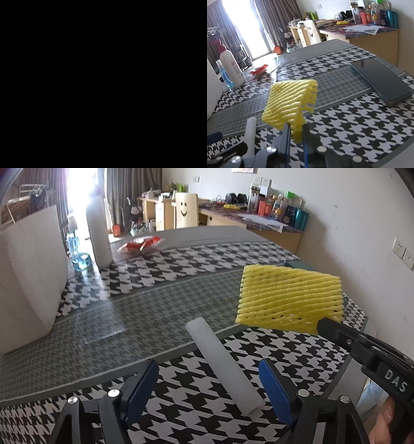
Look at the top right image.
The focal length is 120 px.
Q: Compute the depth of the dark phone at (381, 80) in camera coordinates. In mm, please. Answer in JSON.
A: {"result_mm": 207}
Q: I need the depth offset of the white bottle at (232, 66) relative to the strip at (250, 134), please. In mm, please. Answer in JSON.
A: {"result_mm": 171}
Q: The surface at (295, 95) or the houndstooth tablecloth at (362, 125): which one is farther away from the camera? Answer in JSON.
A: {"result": "houndstooth tablecloth at (362, 125)"}
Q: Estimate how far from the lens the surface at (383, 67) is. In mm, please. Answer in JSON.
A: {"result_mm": 242}
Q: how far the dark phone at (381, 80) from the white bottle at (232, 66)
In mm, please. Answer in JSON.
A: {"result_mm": 439}
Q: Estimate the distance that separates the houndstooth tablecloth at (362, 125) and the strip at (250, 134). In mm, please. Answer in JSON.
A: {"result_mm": 184}
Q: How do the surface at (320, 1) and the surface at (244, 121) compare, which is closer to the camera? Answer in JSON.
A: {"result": "surface at (244, 121)"}
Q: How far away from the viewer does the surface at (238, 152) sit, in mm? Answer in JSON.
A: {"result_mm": 107}
